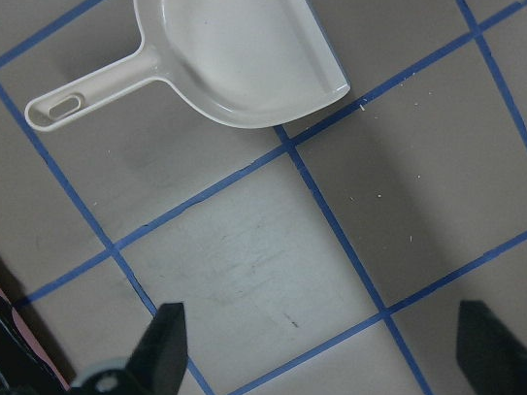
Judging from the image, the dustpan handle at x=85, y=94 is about 5.1 inches long.
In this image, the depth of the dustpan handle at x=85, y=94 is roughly 16.9 inches.
